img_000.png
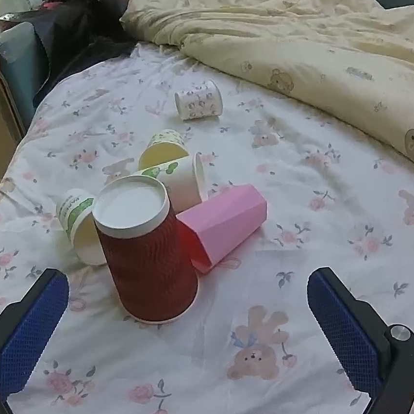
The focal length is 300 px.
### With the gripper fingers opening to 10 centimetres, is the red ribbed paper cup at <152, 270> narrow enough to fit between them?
Yes.

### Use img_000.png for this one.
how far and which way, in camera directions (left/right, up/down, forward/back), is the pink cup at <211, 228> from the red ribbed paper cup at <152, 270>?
Right 5.0 centimetres, up 2.6 centimetres, forward 5.0 centimetres.

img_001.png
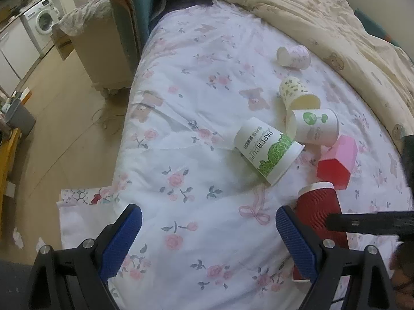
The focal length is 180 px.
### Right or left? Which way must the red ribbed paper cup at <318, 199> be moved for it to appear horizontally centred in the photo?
Left.

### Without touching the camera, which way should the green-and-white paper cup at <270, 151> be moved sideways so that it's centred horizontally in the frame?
Left.

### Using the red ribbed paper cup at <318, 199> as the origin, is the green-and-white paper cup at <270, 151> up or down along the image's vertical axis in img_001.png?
Up.

